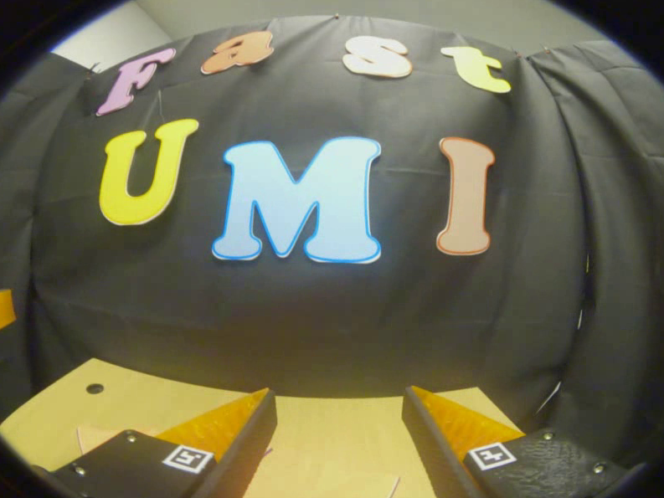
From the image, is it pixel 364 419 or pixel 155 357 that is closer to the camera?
pixel 364 419

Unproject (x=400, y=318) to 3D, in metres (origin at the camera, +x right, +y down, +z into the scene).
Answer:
(0.154, 0.175, 0.568)

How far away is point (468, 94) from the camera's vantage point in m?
0.60

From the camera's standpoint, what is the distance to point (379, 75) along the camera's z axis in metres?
0.60

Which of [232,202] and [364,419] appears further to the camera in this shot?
[232,202]

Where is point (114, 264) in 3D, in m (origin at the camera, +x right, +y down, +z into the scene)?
(-0.586, 0.025, 0.548)

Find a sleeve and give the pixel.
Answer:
[339, 491]

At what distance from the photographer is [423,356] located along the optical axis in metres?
0.57

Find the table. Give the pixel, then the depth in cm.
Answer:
[154, 396], 44.3 cm

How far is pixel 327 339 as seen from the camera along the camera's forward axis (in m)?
0.57

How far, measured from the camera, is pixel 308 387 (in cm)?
56.5

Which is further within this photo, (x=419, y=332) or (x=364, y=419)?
(x=419, y=332)

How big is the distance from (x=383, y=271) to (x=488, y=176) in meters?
0.39

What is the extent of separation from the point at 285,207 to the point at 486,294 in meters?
0.53

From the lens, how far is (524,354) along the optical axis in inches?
21.67

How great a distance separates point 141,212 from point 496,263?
907 mm

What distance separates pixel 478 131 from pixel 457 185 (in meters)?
0.22

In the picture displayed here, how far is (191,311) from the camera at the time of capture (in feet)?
1.85

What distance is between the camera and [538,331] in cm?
55.5
